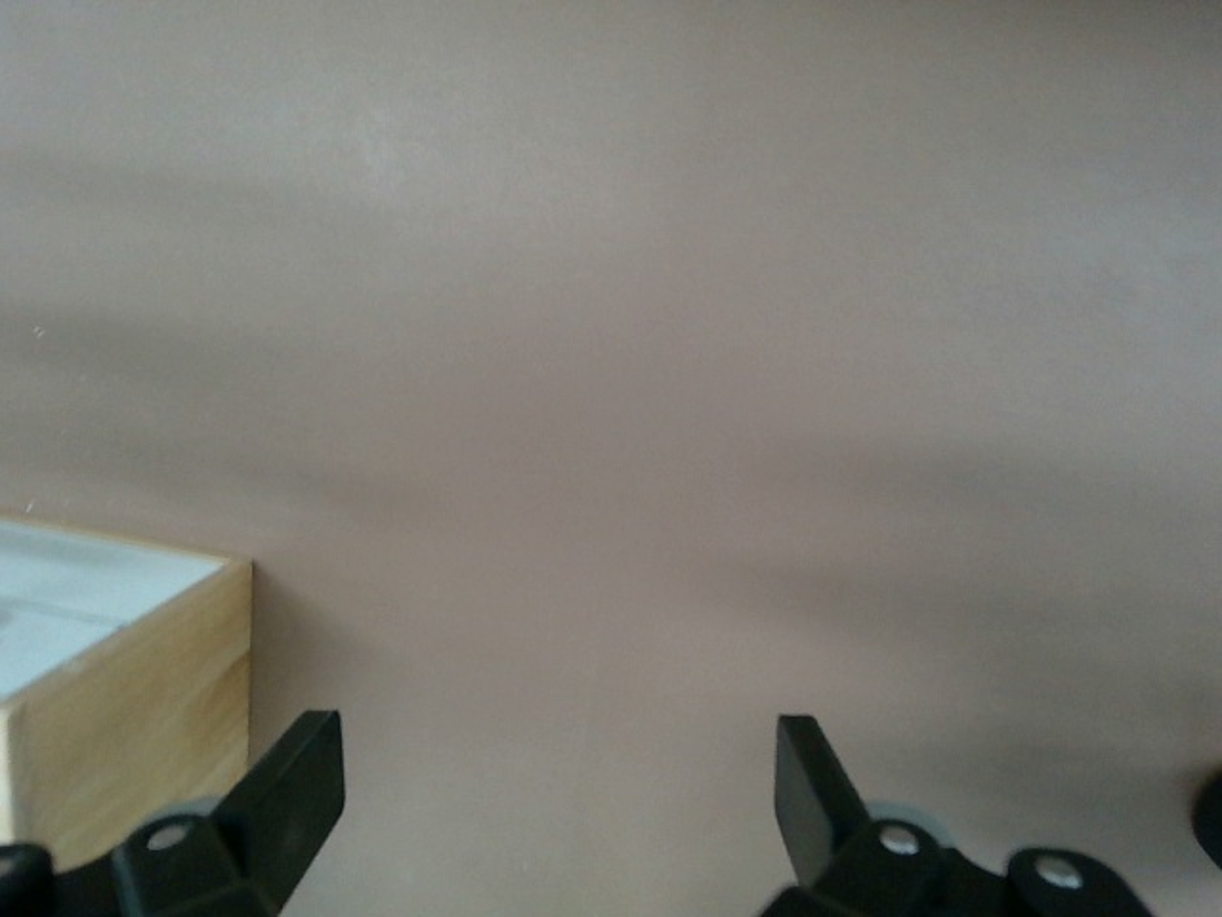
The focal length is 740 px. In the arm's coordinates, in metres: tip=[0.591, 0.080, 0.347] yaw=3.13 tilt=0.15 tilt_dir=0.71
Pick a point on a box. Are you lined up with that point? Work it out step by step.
Box: pixel (165, 669)
Where the gripper would land: (650, 442)
Offset right in the image ≈ -0.307 m
Offset up in the image ≈ -0.133 m
Image right, in the arm's axes = (cos(yaw), sin(yaw)) = (cos(3.13), sin(3.13)) = (-1.000, 0.012)
Image up, in the arm's axes = (-sin(yaw), cos(yaw)) = (-0.012, -1.000)
Move = offset right × image right + offset up × image up = -0.307 × (-1.000, 0.012) + (-0.133) × (-0.012, -1.000) = (0.309, 0.129) m
Target = tip + move = (0.591, 0.080) + (0.309, 0.129) = (0.900, 0.209) m
Length of the move = √(0.309² + 0.129²) = 0.335 m
Lined up (within 0.02 m)? 0.335 ≥ 0.02, so no
